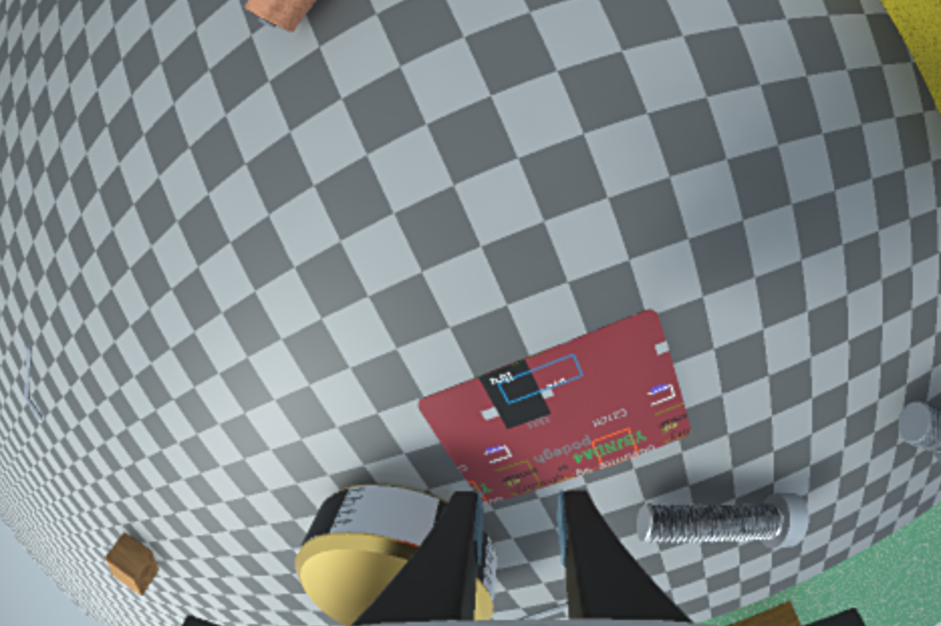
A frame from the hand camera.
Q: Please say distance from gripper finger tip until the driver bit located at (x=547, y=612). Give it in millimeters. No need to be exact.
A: 151 mm.
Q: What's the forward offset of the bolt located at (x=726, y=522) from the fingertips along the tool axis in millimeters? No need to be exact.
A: 36 mm.
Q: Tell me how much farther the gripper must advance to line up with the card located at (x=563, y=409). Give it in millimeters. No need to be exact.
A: 53 mm.
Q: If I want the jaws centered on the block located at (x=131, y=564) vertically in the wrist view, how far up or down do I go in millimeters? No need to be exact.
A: Down by 153 mm.
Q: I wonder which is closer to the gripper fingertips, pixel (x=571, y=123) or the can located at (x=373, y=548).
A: The can located at (x=373, y=548).
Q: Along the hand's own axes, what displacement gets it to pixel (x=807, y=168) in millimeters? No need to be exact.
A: Right by 92 mm, up by 78 mm, forward by 53 mm.
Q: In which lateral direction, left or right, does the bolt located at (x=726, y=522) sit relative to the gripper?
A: Right.
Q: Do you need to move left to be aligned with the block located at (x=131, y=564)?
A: Yes.
